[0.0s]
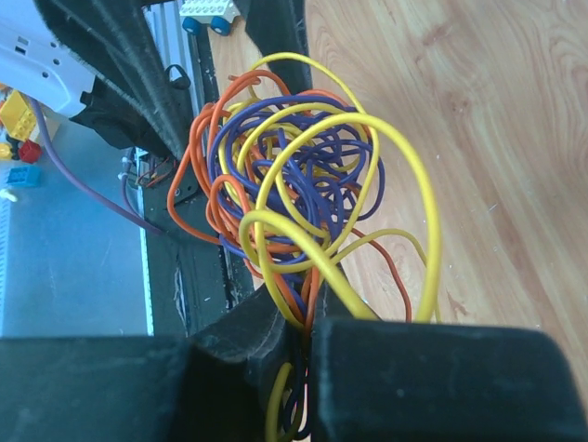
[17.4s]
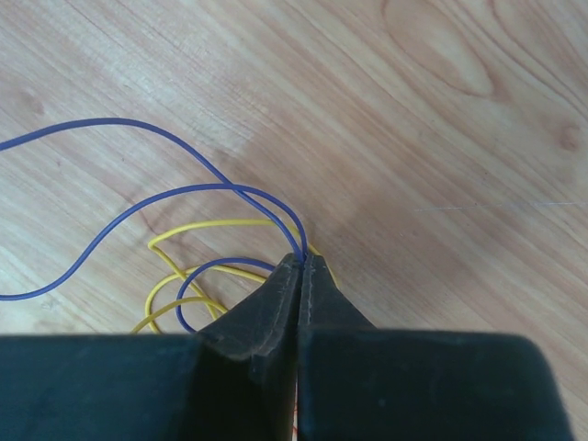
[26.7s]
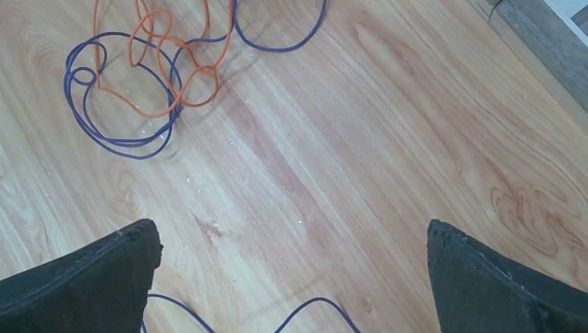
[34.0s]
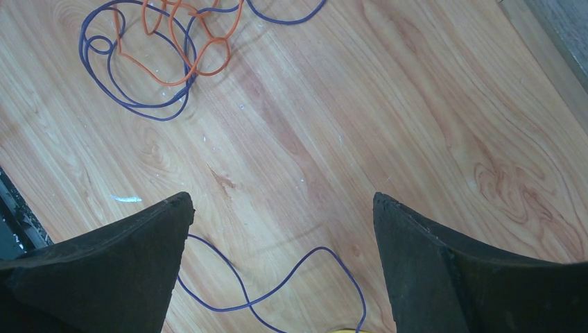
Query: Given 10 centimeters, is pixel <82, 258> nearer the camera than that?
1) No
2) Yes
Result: 2
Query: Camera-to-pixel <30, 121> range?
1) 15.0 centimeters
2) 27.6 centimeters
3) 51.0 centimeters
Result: 2
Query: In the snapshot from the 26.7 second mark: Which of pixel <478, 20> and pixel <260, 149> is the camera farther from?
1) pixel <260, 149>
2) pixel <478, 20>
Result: 1
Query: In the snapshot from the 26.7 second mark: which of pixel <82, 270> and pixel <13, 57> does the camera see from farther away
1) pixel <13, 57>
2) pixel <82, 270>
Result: 1
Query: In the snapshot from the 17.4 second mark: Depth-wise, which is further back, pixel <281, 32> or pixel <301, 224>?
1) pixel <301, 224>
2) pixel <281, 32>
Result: 1
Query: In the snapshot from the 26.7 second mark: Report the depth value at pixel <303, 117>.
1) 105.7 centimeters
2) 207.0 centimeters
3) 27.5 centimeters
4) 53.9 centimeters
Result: 3
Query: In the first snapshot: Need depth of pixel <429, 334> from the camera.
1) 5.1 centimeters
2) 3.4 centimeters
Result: 2
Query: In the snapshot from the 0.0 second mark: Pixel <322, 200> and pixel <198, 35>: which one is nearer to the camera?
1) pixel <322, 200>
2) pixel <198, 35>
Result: 1
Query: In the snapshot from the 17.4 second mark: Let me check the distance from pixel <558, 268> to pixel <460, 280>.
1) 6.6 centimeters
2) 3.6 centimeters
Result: 2
